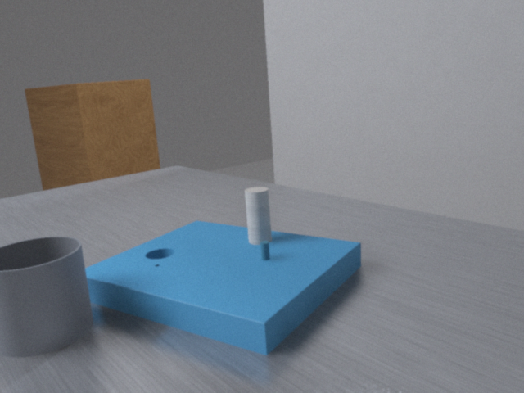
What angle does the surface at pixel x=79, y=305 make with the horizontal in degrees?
89
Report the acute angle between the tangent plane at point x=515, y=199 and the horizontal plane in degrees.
90
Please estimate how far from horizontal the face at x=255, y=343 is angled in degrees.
90
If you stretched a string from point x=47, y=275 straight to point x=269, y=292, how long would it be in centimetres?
13.5
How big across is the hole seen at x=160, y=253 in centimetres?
2.4
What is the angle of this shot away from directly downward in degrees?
76
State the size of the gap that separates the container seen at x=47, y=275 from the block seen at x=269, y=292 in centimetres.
1.2
